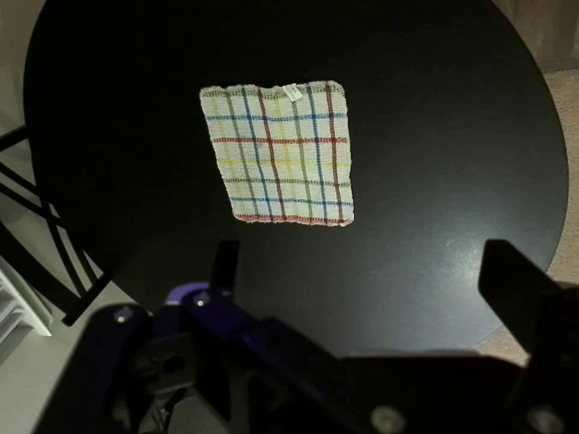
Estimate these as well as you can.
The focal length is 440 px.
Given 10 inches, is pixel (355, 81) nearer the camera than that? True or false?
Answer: False.
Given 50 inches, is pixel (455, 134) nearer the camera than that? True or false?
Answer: True.
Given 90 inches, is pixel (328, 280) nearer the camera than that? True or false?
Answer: True.
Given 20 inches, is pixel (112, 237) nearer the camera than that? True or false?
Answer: False.
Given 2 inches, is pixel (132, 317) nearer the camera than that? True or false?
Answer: False.
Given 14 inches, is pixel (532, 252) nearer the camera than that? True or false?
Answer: False.
